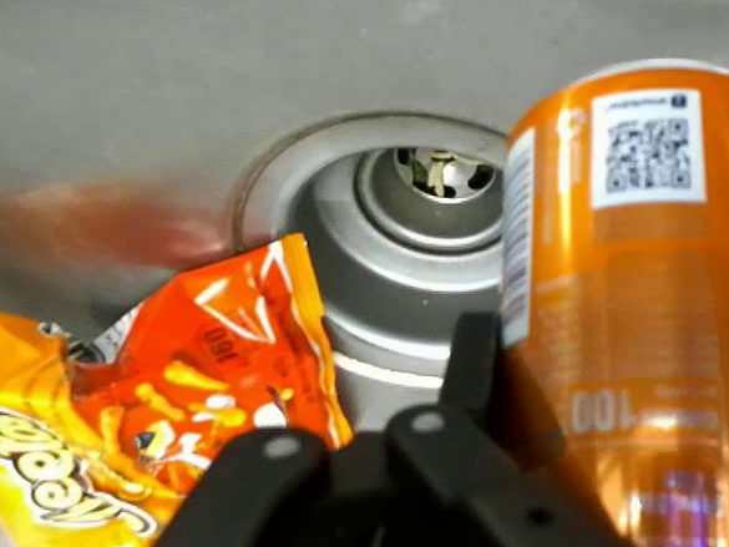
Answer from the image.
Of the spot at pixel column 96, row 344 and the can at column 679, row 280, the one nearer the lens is the can at column 679, row 280.
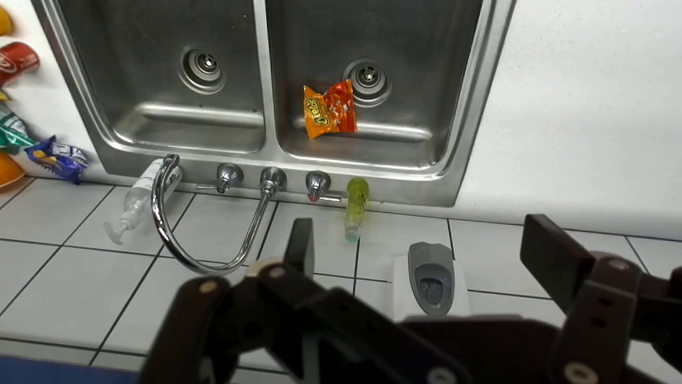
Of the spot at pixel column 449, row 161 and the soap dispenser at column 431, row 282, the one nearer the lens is the soap dispenser at column 431, row 282.
